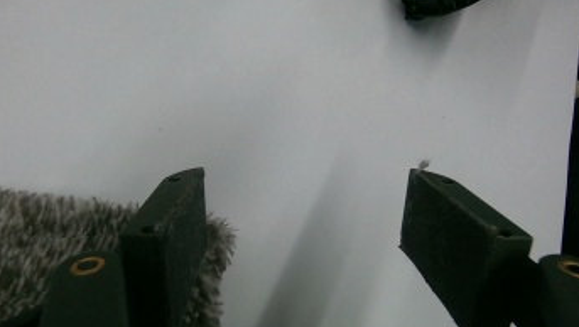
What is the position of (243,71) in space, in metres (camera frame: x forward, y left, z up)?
(0.177, 0.022, 0.044)

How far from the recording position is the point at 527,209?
173mm

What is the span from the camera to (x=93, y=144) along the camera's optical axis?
0.150 metres

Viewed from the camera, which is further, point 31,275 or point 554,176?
point 554,176

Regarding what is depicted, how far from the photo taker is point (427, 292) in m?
0.148

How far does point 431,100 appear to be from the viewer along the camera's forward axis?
189 millimetres

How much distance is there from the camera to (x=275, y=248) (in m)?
0.145

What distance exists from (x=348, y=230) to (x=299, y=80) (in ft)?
0.251

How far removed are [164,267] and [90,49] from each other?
14.2cm

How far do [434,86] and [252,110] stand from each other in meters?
0.097

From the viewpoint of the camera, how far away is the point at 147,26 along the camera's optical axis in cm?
18.0

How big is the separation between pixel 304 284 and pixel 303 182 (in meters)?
0.042

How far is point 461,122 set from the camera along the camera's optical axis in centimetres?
18.7

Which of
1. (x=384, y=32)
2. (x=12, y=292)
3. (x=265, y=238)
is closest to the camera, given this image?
(x=12, y=292)

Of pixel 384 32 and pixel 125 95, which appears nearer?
pixel 125 95

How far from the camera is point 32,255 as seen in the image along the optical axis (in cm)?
11.0

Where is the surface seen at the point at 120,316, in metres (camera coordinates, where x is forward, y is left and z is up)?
(0.053, 0.025, -0.023)

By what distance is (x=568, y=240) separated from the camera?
259 mm

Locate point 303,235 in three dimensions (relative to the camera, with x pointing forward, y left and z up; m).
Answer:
(0.149, -0.005, -0.029)

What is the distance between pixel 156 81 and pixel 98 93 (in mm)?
25

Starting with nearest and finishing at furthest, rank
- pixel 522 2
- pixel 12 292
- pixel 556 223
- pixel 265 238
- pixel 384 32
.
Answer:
pixel 12 292 < pixel 265 238 < pixel 556 223 < pixel 384 32 < pixel 522 2
